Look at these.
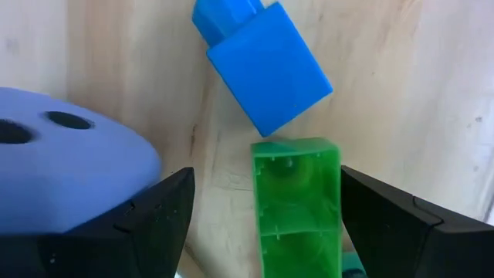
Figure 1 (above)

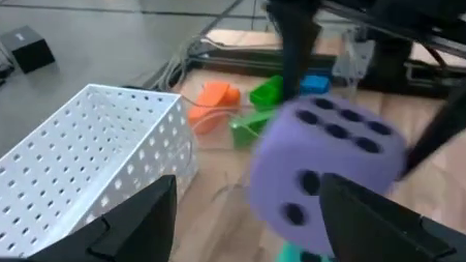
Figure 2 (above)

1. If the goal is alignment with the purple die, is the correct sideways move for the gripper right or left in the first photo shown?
left
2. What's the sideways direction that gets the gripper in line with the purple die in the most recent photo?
right
